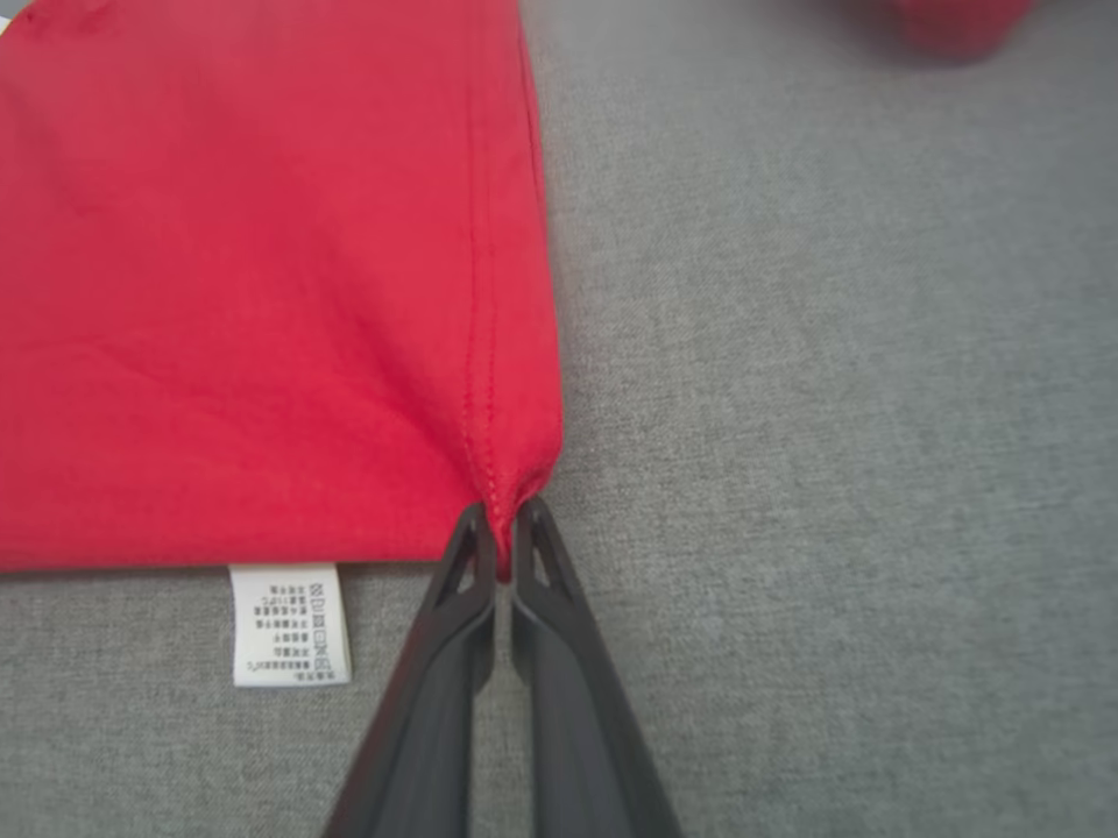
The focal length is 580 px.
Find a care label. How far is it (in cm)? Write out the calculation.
Location: (289, 624)
Endpoints: (289, 567), (292, 686)
Span in pixels = √((292 − 289)² + (686 − 567)²) = 119 px
Real span ≈ 2.3 cm
Depth = focal length × real span ÷ span in pixels = 580 × 2.3 ÷ 119 = 11.2 cm
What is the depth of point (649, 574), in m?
0.109
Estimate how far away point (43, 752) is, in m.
0.123
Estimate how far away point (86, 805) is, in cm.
11.8
